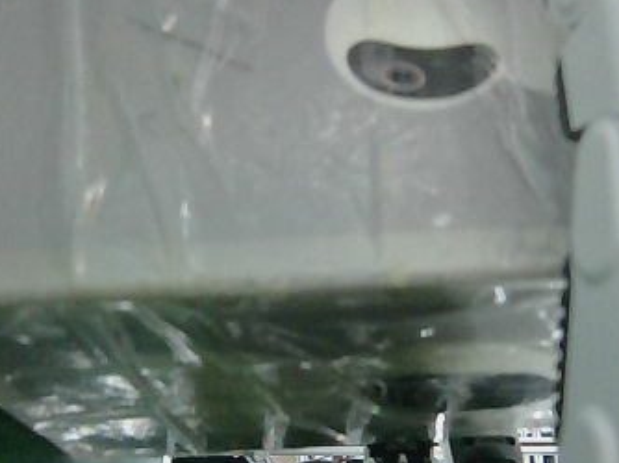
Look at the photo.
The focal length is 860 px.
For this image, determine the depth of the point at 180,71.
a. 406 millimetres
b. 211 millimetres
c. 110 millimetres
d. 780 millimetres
c
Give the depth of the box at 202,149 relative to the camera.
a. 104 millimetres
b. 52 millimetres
a
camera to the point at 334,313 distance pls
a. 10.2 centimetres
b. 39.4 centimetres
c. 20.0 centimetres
a
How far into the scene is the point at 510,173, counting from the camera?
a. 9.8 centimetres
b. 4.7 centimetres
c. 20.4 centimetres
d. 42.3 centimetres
a
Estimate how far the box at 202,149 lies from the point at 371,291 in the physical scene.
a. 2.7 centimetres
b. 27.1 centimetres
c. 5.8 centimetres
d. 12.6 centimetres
a
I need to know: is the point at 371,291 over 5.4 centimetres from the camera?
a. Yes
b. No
a
